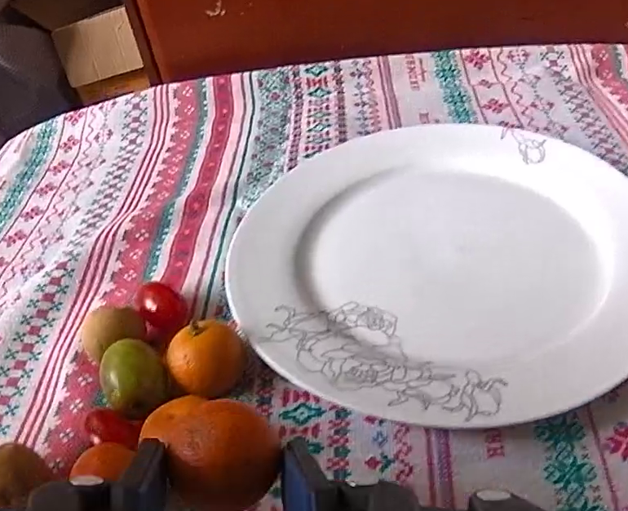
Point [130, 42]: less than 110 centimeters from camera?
Yep
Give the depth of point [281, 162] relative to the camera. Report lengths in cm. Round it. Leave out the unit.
36
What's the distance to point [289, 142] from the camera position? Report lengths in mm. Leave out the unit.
382
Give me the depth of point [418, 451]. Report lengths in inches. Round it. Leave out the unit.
8
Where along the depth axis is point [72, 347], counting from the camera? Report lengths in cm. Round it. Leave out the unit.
27
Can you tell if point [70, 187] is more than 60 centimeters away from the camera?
Nope
